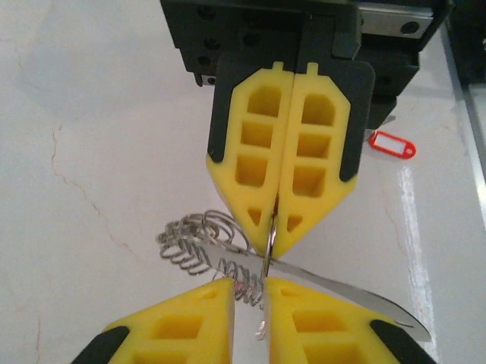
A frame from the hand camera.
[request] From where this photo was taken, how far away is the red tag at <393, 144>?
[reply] I'd estimate 31 centimeters.
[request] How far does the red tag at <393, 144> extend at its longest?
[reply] Maybe 5 centimeters.
